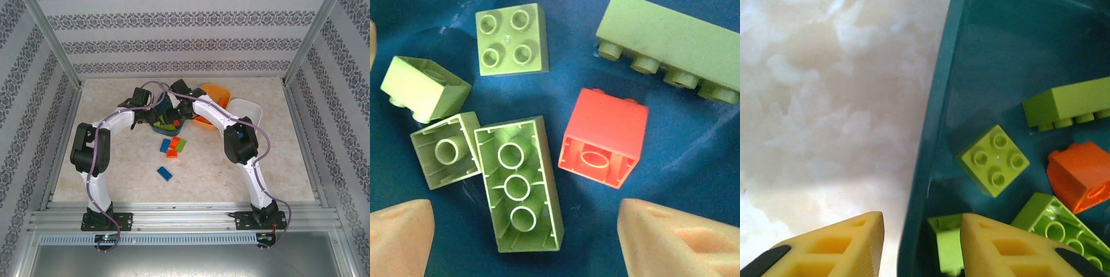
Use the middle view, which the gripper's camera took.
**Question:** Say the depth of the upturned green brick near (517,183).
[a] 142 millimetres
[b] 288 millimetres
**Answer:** a

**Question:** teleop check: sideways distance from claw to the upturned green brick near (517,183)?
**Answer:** 4 millimetres to the left.

